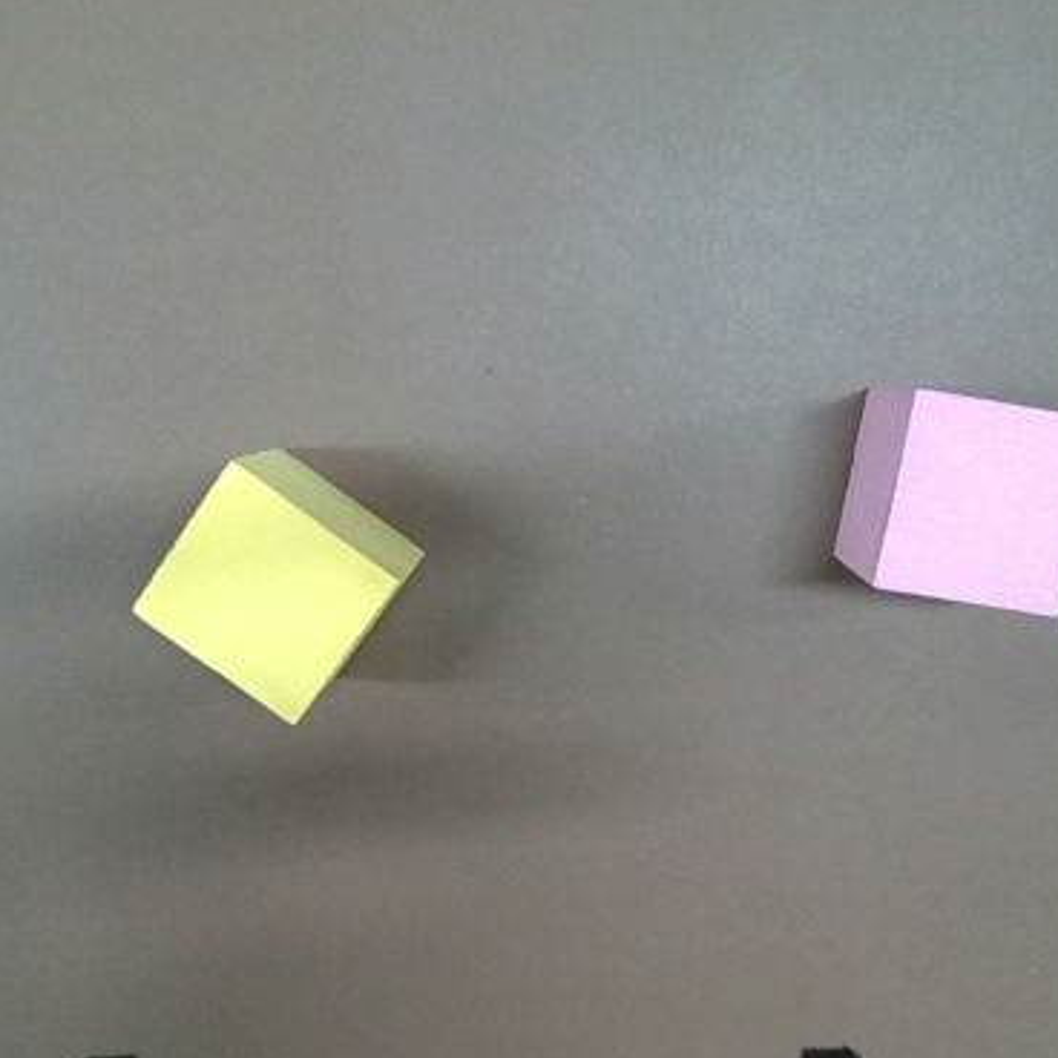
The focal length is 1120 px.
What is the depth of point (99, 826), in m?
0.433
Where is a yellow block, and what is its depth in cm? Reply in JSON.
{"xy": [277, 587], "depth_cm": 34.6}
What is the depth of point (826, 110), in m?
0.362
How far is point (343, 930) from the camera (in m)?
0.440
